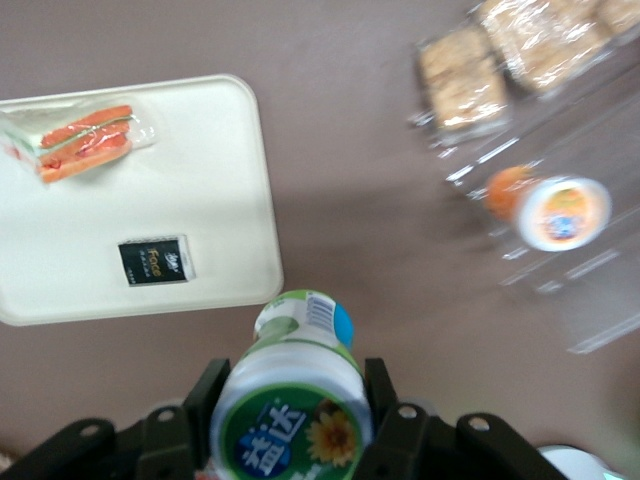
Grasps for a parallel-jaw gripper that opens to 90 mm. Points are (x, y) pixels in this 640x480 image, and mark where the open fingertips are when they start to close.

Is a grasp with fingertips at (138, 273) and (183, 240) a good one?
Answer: No

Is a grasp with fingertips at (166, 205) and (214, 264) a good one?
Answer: No

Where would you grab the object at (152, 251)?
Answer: [[133, 227], [180, 285]]

